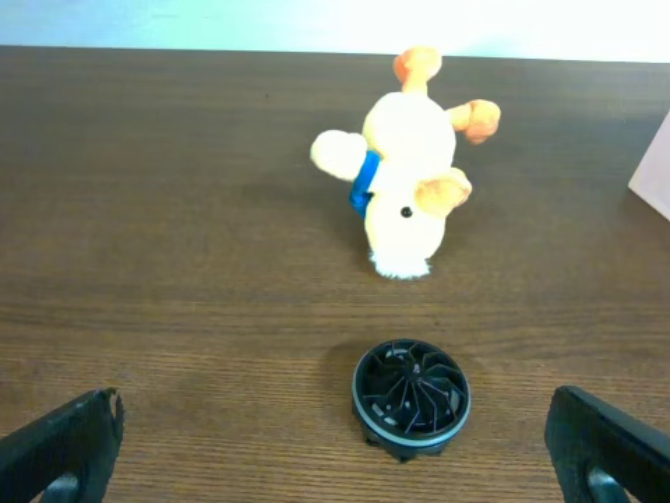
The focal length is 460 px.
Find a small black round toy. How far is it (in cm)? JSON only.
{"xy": [411, 384], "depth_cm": 19.7}
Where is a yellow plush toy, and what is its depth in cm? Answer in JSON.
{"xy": [395, 159], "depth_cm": 27.5}
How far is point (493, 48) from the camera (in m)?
0.538
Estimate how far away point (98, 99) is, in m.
0.454
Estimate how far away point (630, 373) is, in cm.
23.1
